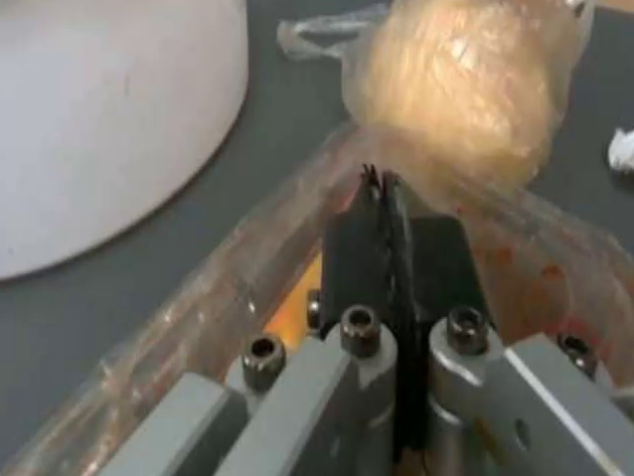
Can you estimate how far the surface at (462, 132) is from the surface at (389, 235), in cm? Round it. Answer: ~6 cm
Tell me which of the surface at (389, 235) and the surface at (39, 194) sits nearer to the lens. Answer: the surface at (389, 235)
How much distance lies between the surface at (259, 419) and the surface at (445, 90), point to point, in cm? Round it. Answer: ~12 cm
